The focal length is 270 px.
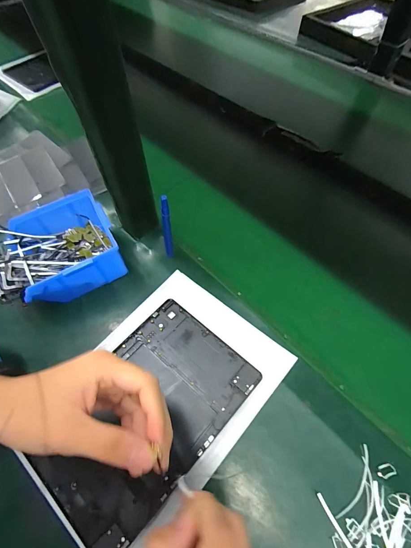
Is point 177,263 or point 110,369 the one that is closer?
point 110,369

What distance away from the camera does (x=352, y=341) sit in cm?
33.8

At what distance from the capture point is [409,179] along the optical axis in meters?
0.613

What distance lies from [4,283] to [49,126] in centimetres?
42.5

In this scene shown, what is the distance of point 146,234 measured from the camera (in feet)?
1.359

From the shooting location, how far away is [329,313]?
358mm

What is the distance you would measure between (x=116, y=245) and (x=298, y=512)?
1.128 ft

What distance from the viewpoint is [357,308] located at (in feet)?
1.190

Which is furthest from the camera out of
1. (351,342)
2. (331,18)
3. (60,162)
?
(331,18)

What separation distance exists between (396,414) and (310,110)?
2.403ft

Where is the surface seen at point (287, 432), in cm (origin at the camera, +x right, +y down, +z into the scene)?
(8.8, 17.3, 27.2)

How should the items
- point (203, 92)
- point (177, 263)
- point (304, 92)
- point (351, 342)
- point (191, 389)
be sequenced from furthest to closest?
1. point (304, 92)
2. point (203, 92)
3. point (177, 263)
4. point (351, 342)
5. point (191, 389)

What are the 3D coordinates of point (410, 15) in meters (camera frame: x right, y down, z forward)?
(0.392, -0.487, 0.590)

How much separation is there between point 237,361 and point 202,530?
177 millimetres

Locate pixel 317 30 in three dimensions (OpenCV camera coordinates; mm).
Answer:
(302, -647, 817)

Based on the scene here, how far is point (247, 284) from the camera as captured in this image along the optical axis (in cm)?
37.6

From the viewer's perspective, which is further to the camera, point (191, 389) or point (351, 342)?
point (351, 342)

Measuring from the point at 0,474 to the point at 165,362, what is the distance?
0.233 metres

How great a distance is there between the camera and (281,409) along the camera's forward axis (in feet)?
0.929

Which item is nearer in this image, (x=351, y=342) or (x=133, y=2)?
(x=351, y=342)

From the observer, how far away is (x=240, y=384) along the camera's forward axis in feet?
0.966

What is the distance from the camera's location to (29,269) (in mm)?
335

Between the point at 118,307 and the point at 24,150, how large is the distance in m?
0.408
